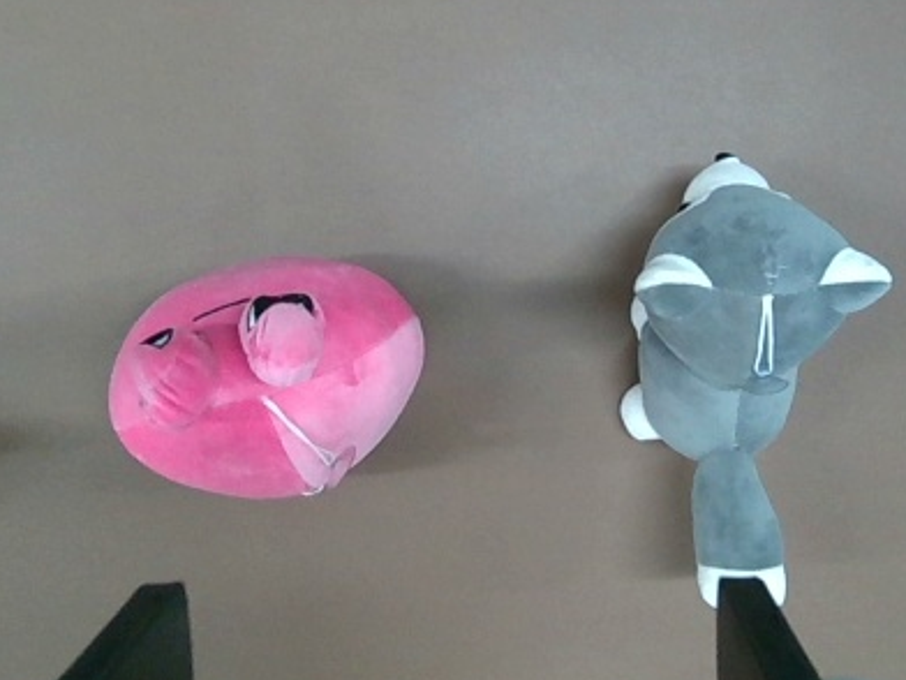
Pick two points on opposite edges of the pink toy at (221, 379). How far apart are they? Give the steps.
Physical span ≈ 17.7 cm
Edge pixels: (112, 379), (417, 379)
Span in the image = 417 - 112 = 305 px
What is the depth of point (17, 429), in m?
0.63
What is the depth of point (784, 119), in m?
0.63
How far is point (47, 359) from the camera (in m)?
0.63
